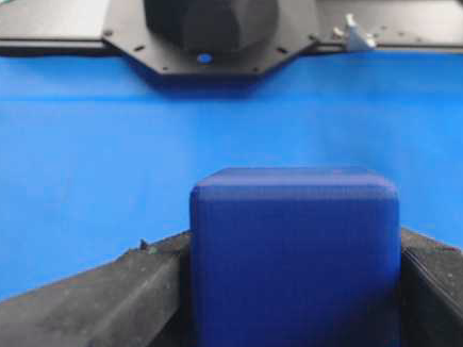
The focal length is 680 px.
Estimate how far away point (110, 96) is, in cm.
60.4
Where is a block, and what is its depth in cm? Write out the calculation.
Location: (294, 268)
Edge pixels: (192, 269), (399, 269)
Apparent span = 399 - 192 = 207 px
Physical span ≈ 4.1 cm
Depth = focal length × physical span / apparent span = 680 × 4.1 / 207 = 13.5 cm
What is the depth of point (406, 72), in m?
0.639
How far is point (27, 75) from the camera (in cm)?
61.3
